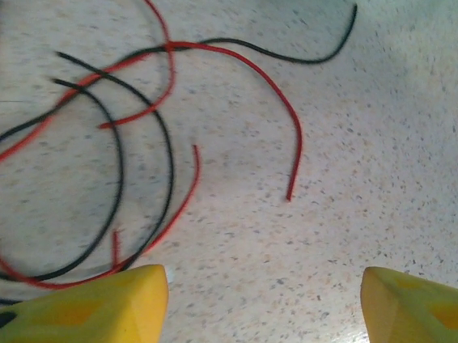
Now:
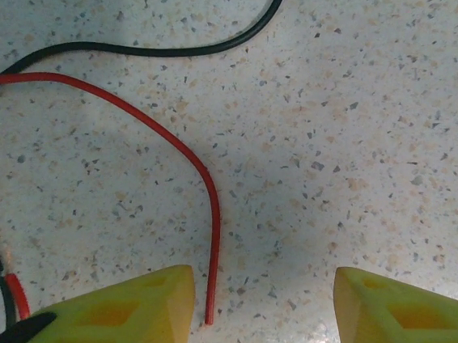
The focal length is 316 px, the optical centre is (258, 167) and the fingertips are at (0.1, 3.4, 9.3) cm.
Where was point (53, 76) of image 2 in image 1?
[223, 50]
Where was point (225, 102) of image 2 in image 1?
[308, 89]
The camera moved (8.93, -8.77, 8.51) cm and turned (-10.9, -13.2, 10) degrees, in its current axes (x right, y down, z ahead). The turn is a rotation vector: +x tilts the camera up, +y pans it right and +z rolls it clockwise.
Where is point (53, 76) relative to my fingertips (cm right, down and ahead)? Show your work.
Same point in image 1: (223, 50)
Lens distortion: small
With the camera's turn undone = (223, 50) rotated by (10.9, 13.2, -10) degrees = (269, -21)
Shift in x = 269 - 53 = 216 px
Pixels from centre = 269 - 258 = 11 px
Depth = (focal length · move right - pixels from centre · move ahead) / shift = (316 · 8.93 - 11 · 8.51) / 216 = (2821.88 - 93.61) / 216 = 2728.27 / 216 = 12.6 cm
Right of the camera = (x - centre x) · depth / focal length = (53 - 258) · 12.6 / 316 = -8.2 cm
Down from the camera = (y - centre y) · depth / focal length = (76 - 167) · 12.6 / 316 = -3.6 cm
Offset = (right, down, depth) - fingertips = (-8.2, -3.6, 12.6) - (0.1, 3.4, 9.3) = (-8.3, -7.0, 3.3) cm
Between the fingers? no
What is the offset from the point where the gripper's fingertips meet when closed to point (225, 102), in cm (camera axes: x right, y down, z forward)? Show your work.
Same point in image 1: (308, 89)
Lens distortion: small
With the camera's turn undone = (308, 89) rotated by (10.9, 13.2, -10) degrees = (371, -2)
Shift in x = 371 - 225 = 146 px
Pixels from centre = 371 - 258 = 113 px
Depth = (focal length · move right - pixels from centre · move ahead) / shift = (316 · 8.93 - 113 · 8.51) / 146 = (2821.88 - 961.63) / 146 = 1860.25 / 146 = 12.7 cm
Right of the camera = (x - centre x) · depth / focal length = (225 - 258) · 12.7 / 316 = -1.3 cm
Down from the camera = (y - centre y) · depth / focal length = (102 - 167) · 12.7 / 316 = -2.6 cm
Offset = (right, down, depth) - fingertips = (-1.3, -2.6, 12.7) - (0.1, 3.4, 9.3) = (-1.4, -6.0, 3.4) cm
Between the fingers? no
